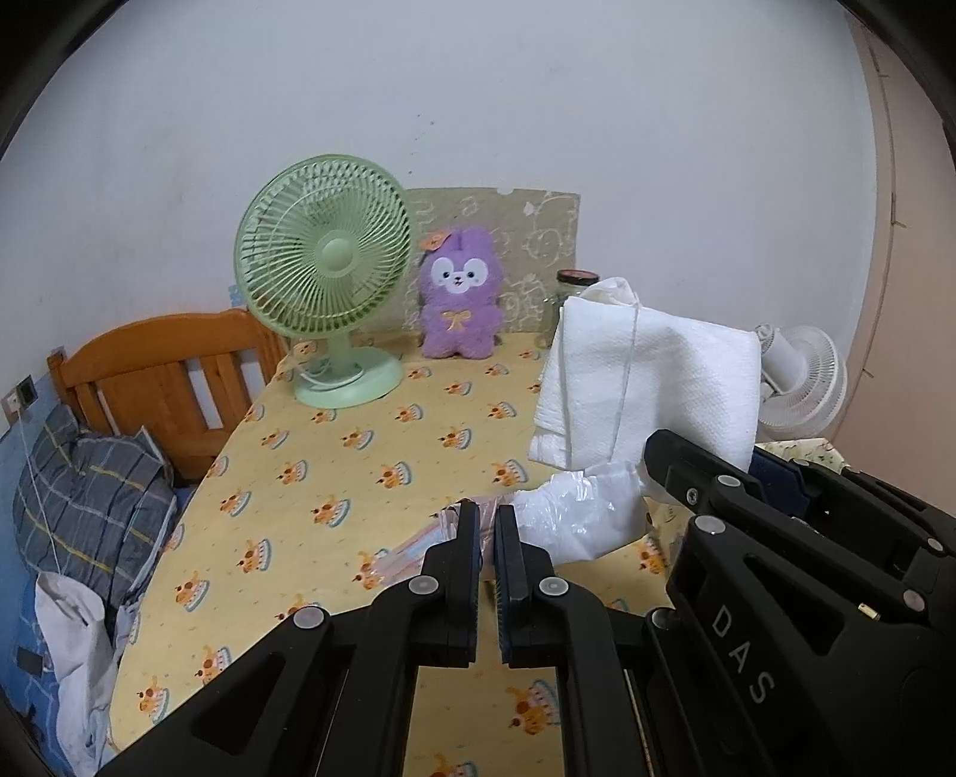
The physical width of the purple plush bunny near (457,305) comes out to thirteen centimetres.
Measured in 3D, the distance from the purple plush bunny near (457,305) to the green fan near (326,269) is twenty-five centimetres.
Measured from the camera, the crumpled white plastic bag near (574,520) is thirteen centimetres away.
